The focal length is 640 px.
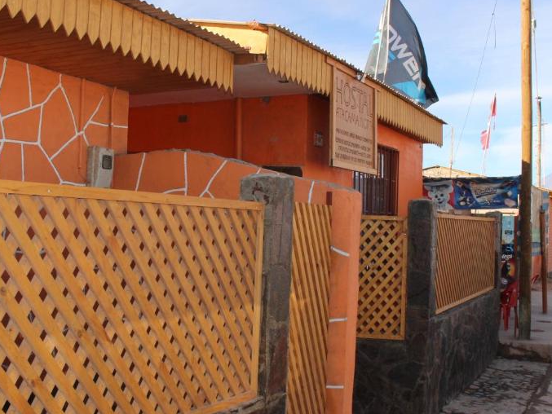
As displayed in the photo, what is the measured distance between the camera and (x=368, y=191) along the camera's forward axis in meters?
9.99

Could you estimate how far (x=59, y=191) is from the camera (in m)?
2.51

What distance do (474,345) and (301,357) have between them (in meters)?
4.48

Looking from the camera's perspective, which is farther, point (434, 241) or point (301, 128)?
point (301, 128)

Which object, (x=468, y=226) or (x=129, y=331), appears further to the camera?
(x=468, y=226)

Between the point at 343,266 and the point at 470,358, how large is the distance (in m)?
3.98

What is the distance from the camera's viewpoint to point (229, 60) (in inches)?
239

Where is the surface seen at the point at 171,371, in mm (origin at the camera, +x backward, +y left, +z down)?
(-3189, 523, 823)

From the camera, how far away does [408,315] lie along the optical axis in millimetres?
6407

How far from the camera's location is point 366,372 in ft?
21.4

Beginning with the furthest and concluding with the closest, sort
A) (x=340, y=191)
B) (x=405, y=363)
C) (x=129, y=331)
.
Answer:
(x=405, y=363)
(x=340, y=191)
(x=129, y=331)

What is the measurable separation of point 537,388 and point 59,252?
22.9ft

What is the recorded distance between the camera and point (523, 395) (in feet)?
24.5

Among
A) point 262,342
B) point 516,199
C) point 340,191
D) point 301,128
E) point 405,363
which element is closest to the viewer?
point 262,342

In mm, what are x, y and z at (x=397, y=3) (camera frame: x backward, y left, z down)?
(-10197, -1931, -3235)

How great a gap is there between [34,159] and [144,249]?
3.10m

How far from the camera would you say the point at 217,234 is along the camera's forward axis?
11.3 ft

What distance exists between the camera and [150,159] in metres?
5.85

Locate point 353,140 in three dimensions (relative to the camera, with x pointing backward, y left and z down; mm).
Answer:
(-8149, -986, -846)

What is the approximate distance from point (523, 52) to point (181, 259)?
8.70 m

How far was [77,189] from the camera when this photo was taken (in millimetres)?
2584

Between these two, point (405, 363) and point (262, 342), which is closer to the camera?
point (262, 342)

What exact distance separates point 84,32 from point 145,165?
1.65 meters
